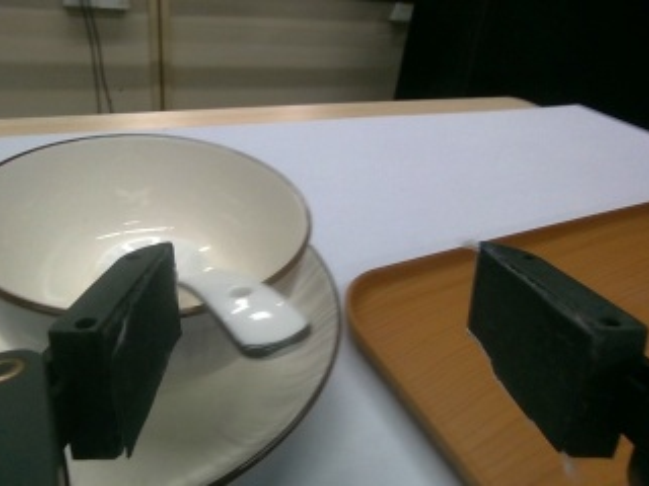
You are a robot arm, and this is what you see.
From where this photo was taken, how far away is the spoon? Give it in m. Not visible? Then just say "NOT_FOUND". 0.100
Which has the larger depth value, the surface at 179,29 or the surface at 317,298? surface at 179,29
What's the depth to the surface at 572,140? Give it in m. 0.530
